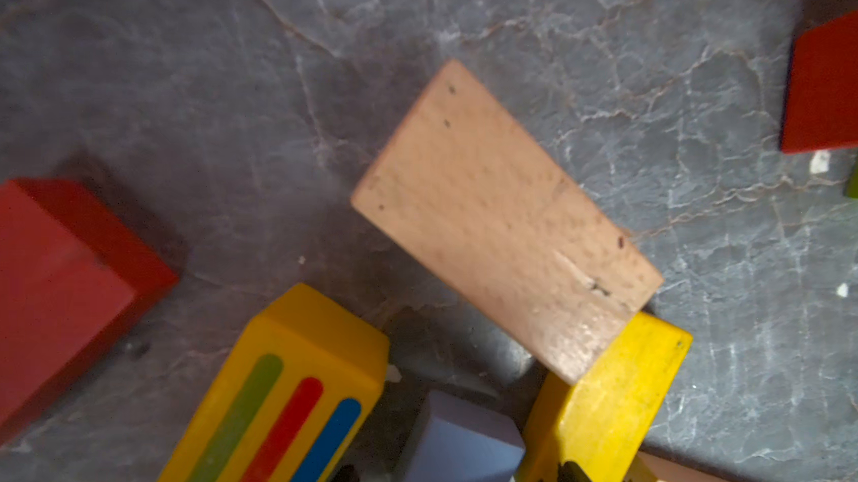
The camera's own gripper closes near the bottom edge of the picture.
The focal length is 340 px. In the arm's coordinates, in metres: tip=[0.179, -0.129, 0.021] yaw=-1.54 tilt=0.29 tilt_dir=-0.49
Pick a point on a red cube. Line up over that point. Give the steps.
Red cube: pixel (72, 278)
Where the gripper would land: (459, 480)
Error right in the image ≈ -0.080 m
Error up in the image ≈ 0.056 m
Image right, in the arm's axes = (cos(yaw), sin(yaw)) = (cos(-1.54), sin(-1.54)) = (0.031, -1.000)
Image up, in the arm's axes = (-sin(yaw), cos(yaw)) = (1.000, 0.031)
Move = error right × image right + error up × image up = -0.080 × (0.031, -1.000) + 0.056 × (1.000, 0.031) = (0.054, 0.082) m
Goal = tip + move = (0.179, -0.129) + (0.054, 0.082) = (0.233, -0.047) m
Distance to move = √(0.054² + 0.082²) = 0.098 m
Lined up before moving (within 0.02 m)? 0.098 ≥ 0.02, so no
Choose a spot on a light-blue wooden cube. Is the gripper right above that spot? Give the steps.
Light-blue wooden cube: pixel (464, 447)
Where the gripper would land: (459, 480)
Error right in the image ≈ 0.000 m
Error up in the image ≈ 0.011 m
Image right, in the arm's axes = (cos(yaw), sin(yaw)) = (cos(-1.54), sin(-1.54)) = (0.031, -1.000)
Image up, in the arm's axes = (-sin(yaw), cos(yaw)) = (1.000, 0.031)
Move = error right × image right + error up × image up = 0.000 × (0.031, -1.000) + 0.011 × (1.000, 0.031) = (0.011, 0.000) m
Goal = tip + move = (0.179, -0.129) + (0.011, 0.000) = (0.190, -0.129) m
Distance to move = √(0.011² + 0.000²) = 0.011 m
Lined up (within 0.02 m)? 0.011 < 0.02, so yes
